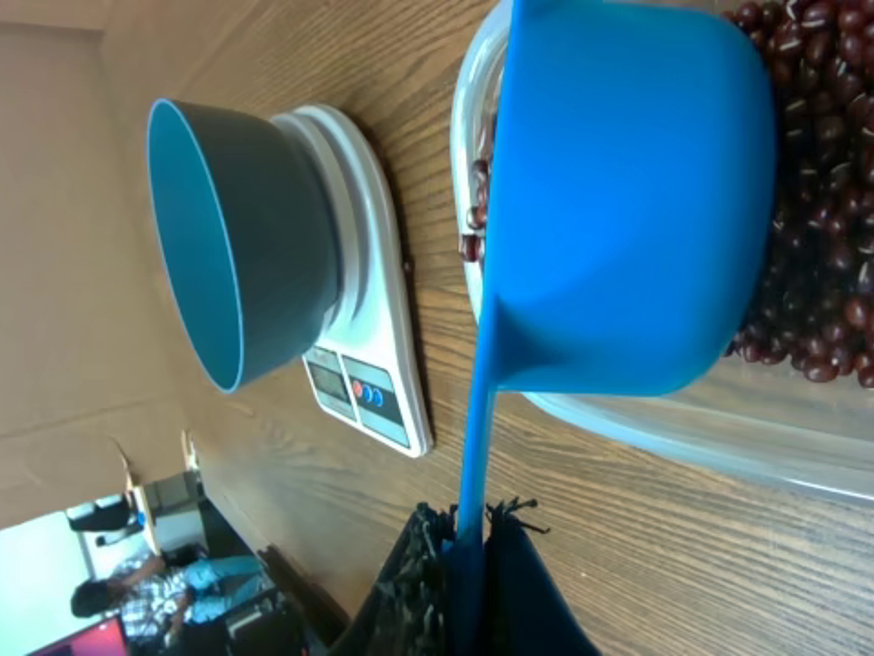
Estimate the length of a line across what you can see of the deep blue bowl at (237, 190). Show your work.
Physical size ≈ 13.8 cm
Edges: (214, 108), (281, 366)
Size in the image = √((281 - 214)² + (366 - 108)²) = 267 px
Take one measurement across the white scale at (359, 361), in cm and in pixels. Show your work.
Physical size ≈ 21.8 cm
Edges: (319, 106), (373, 438)
Size in the image = √((373 - 319)² + (438 - 106)²) = 336 px
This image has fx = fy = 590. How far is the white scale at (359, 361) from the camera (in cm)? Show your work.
Distance from the camera = focal length × physical size / size in the image = 590 × 21.8 / 336 = 38.3 cm
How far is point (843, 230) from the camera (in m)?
0.137
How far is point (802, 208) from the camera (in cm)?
14.5
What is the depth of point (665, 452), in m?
0.141
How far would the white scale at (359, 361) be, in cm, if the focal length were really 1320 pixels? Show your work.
Distance from the camera = focal length × physical size / size in the image = 1320 × 21.8 / 336 = 85.6 cm
